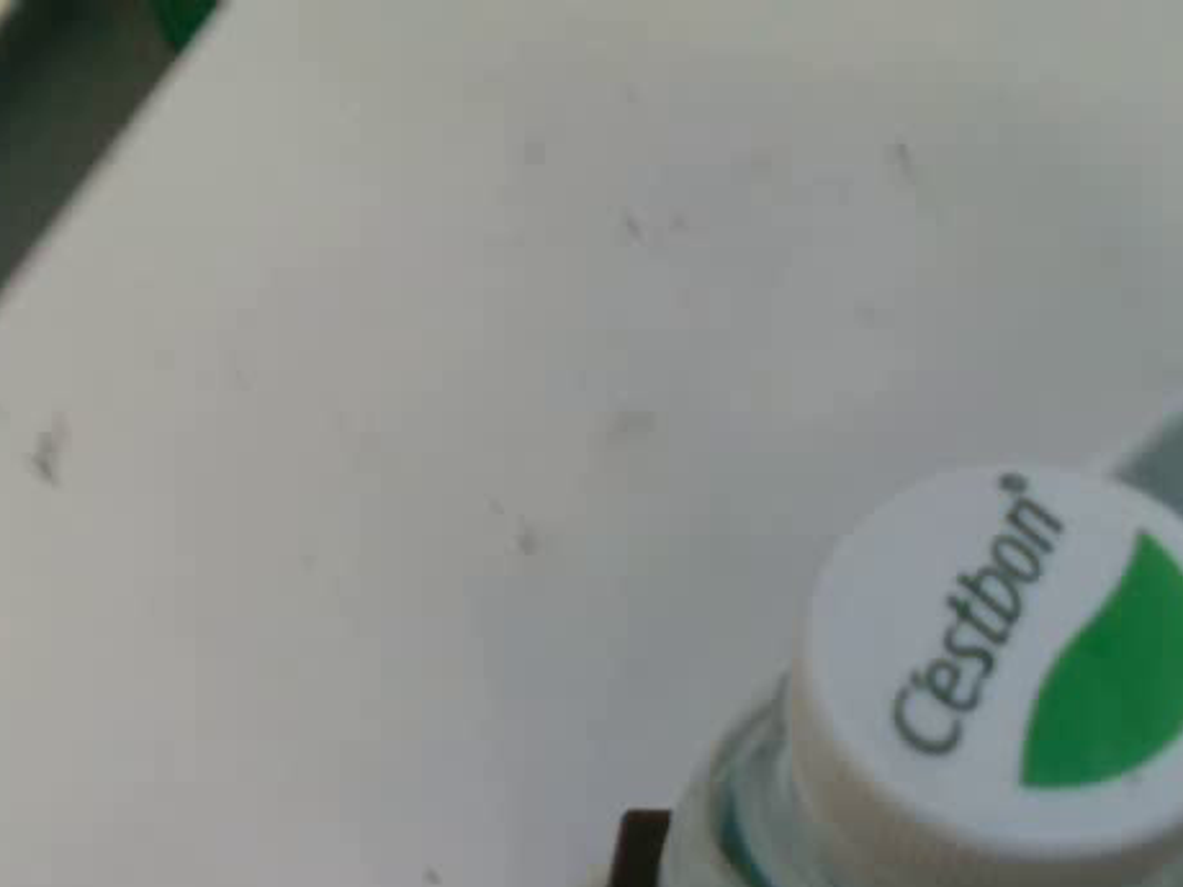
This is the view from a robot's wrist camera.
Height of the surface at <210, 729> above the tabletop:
0.000 meters
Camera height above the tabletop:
0.326 meters
